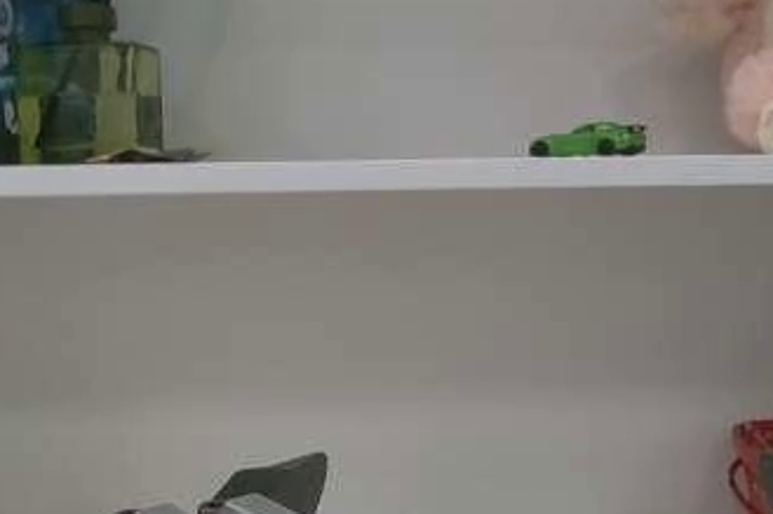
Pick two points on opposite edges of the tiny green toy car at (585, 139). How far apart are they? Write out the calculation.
Real size ≈ 7.5 cm
Opposite edges: (536, 139), (644, 139)
Size in the image = 644 − 536 = 108 px
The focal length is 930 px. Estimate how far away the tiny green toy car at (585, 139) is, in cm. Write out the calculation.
Distance = focal length × real size / size in the image = 930 × 7.5 / 108 = 64.6 cm
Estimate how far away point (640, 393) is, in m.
0.817
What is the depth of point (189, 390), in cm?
80.2
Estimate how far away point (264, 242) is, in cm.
79.3
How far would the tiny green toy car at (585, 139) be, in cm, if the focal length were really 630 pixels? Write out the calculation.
Distance = focal length × real size / size in the image = 630 × 7.5 / 108 = 43.8 cm
